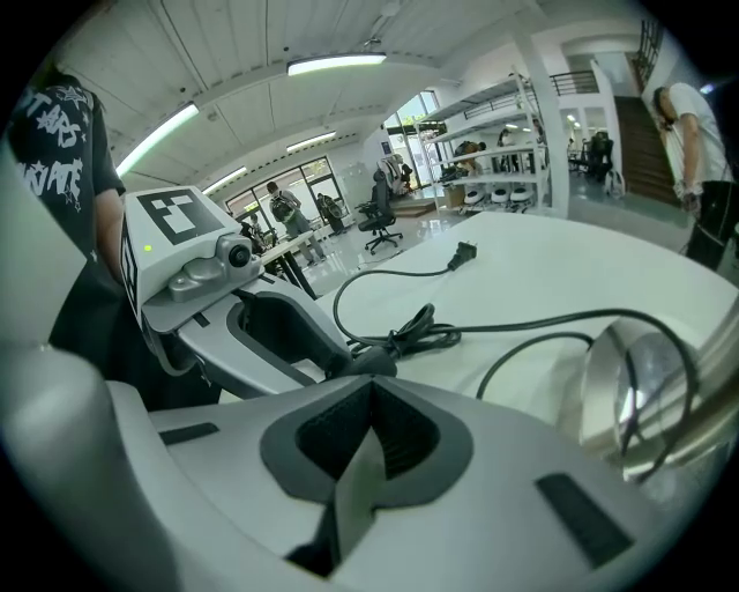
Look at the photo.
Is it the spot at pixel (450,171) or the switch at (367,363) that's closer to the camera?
the switch at (367,363)
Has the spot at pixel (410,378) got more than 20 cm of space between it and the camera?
no
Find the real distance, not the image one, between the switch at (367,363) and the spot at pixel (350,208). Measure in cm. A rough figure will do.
550 cm
